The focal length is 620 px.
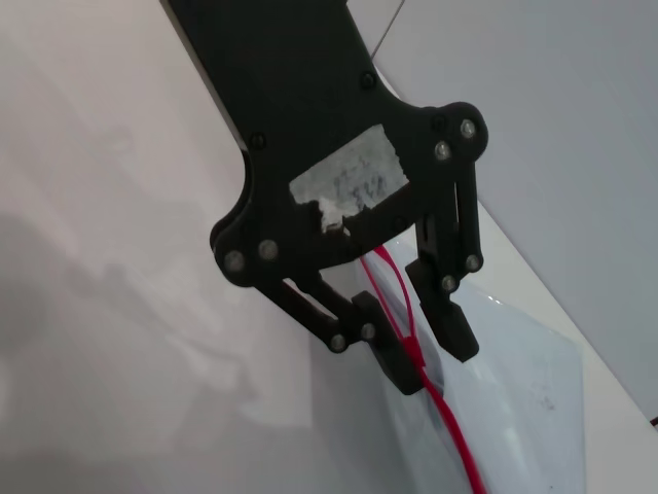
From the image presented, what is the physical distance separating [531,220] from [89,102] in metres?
0.309

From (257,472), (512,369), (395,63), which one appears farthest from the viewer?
(395,63)

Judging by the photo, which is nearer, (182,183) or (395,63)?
(182,183)

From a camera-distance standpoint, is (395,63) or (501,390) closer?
(501,390)

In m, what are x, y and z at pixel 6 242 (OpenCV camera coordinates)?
(-0.150, -0.003, 0.287)

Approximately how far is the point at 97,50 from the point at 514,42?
275 mm

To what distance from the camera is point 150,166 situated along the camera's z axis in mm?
352

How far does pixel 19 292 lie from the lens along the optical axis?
0.900 ft

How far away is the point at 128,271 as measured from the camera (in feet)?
0.997

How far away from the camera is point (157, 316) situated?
0.295 meters

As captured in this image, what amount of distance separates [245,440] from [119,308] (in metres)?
0.084

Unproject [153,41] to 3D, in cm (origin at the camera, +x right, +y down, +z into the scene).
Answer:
(-12.2, -13.8, 42.1)

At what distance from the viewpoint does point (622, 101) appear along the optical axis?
0.382 metres

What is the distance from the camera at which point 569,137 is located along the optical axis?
0.418 meters

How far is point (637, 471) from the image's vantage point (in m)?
0.385

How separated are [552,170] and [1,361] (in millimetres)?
353

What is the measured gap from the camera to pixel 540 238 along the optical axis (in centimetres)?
45.9

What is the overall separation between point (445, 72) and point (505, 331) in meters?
0.210

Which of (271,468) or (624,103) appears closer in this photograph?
(271,468)

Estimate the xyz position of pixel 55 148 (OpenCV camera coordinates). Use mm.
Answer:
(-148, -53, 331)

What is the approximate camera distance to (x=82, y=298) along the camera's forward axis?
11.22 inches

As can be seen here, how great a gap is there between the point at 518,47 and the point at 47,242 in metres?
0.322

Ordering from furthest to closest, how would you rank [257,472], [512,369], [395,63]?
[395,63] > [512,369] > [257,472]
